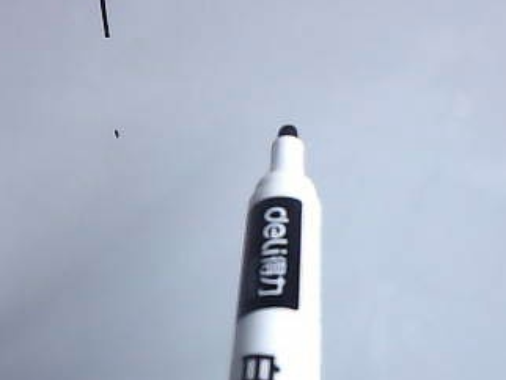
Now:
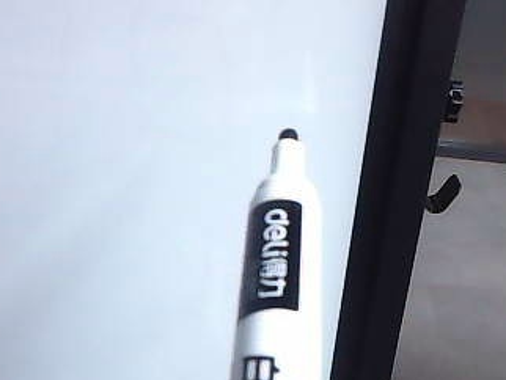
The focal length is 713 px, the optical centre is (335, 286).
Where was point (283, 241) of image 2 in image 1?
moved
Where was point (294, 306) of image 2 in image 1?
moved
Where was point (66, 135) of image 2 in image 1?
[335, 284]
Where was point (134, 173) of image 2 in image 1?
[392, 323]
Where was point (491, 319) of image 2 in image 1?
out of view
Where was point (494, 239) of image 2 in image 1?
out of view
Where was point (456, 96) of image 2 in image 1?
out of view
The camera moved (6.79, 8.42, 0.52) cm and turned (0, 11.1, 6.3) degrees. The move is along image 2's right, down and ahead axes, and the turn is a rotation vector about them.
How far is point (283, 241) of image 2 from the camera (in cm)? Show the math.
Match in image 1: it moved, so can't triangulate
Depth ≈ 11.9 cm
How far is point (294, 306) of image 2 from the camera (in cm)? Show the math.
Match in image 1: it moved, so can't triangulate
Depth ≈ 11.0 cm
